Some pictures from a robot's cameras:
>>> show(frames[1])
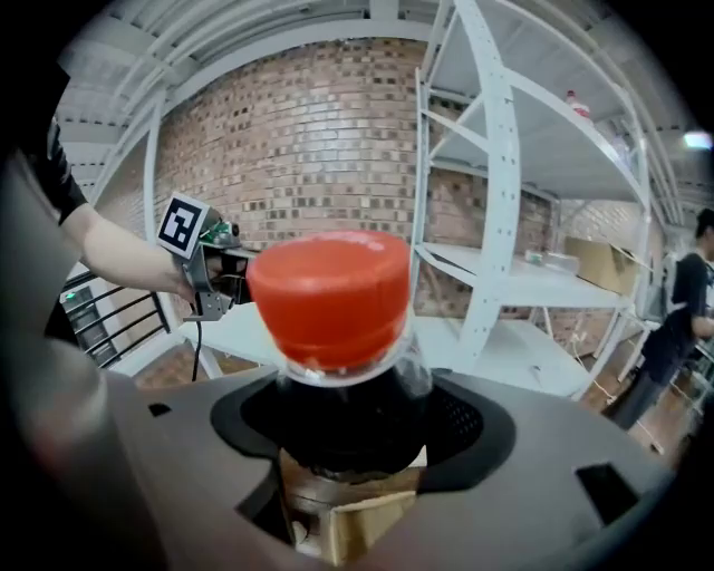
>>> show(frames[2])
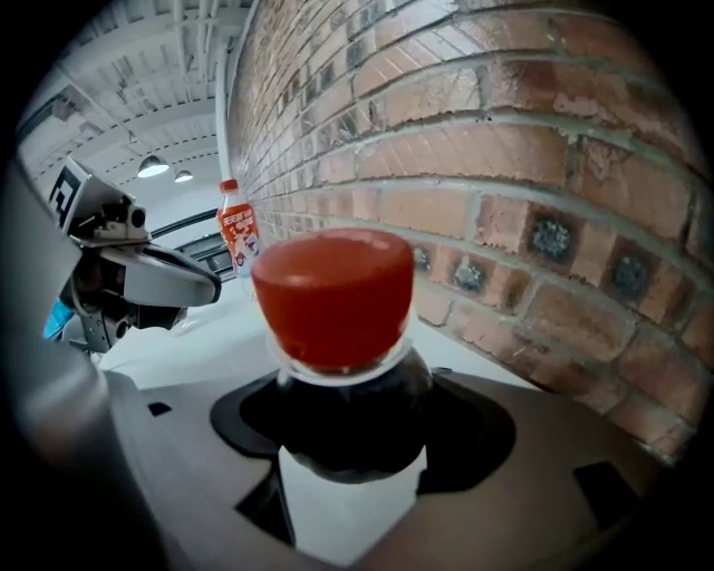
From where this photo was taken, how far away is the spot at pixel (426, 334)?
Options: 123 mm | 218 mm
218 mm
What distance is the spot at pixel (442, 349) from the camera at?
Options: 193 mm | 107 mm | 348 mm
193 mm
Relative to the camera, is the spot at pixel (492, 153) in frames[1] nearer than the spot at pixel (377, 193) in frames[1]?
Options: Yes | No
Yes
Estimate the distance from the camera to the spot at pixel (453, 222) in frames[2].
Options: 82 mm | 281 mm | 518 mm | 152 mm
152 mm
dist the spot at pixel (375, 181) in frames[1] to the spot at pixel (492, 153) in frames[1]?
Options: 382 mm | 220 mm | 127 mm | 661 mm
661 mm
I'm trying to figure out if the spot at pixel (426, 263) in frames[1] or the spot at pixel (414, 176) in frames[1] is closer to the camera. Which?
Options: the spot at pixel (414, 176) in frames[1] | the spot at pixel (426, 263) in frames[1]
the spot at pixel (414, 176) in frames[1]
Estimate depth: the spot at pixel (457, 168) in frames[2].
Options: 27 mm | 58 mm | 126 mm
126 mm
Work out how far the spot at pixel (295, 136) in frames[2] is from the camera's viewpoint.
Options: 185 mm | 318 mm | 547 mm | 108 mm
318 mm
